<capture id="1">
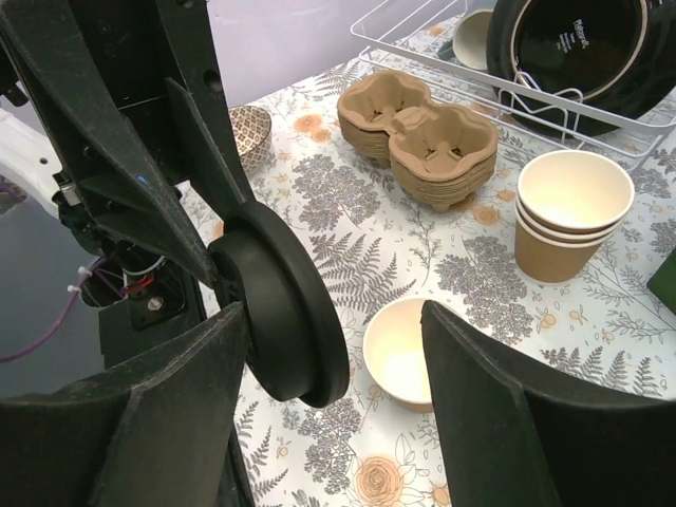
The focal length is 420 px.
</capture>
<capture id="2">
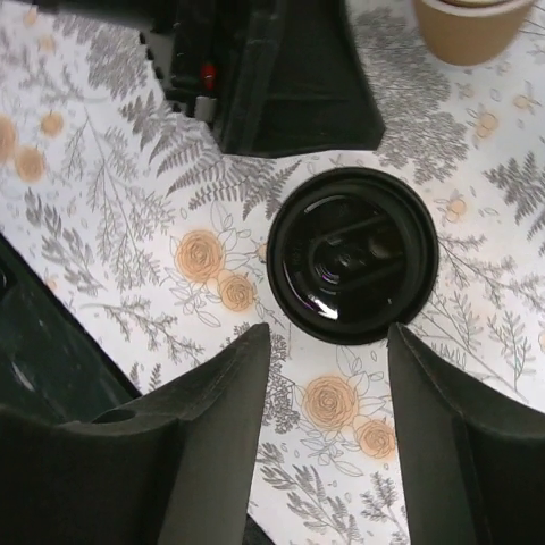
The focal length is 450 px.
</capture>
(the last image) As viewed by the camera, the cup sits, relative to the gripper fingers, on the right.
